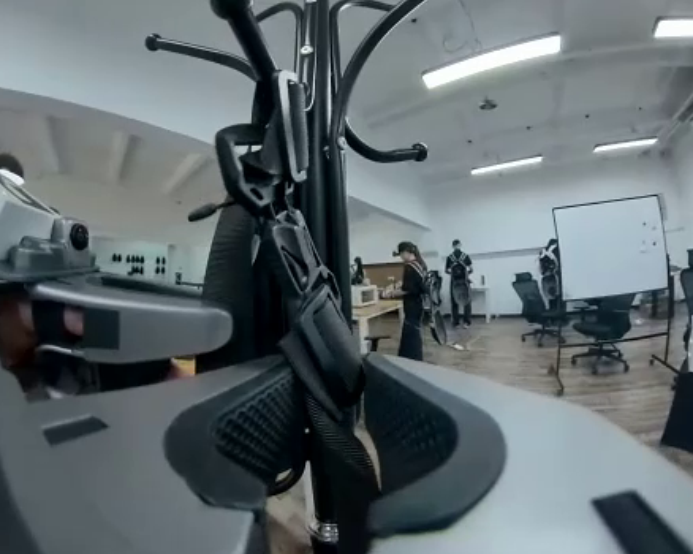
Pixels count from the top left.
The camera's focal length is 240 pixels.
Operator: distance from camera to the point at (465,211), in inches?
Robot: 174.5 inches.
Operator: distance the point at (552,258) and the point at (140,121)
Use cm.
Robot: They're about 536.8 centimeters apart.
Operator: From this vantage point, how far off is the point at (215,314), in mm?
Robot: Roughly 100 millimeters from the viewpoint.
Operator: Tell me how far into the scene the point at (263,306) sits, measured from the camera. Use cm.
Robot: Depth: 12.0 centimeters.
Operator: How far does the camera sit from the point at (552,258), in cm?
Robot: I'd estimate 334.7 centimeters.
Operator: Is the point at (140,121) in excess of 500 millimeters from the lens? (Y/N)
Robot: Y
